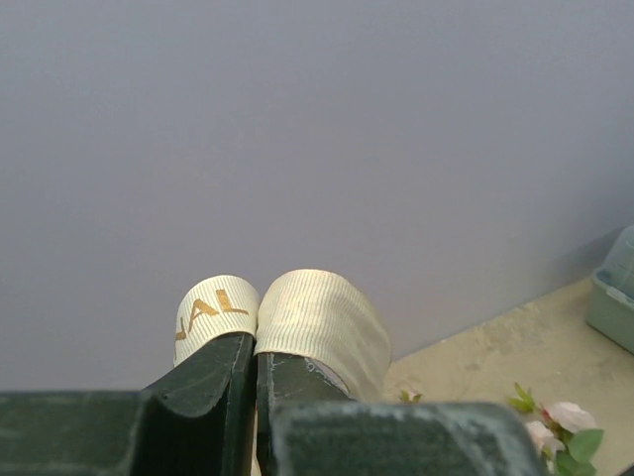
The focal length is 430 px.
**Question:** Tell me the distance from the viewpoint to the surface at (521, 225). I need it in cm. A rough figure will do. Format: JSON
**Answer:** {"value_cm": 74}

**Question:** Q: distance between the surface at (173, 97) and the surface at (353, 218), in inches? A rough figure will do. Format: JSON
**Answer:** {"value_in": 11}

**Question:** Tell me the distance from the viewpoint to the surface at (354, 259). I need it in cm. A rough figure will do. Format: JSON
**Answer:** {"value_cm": 61}

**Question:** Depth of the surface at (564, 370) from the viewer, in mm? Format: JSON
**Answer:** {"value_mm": 748}

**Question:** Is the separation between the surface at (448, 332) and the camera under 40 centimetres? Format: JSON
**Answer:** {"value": false}

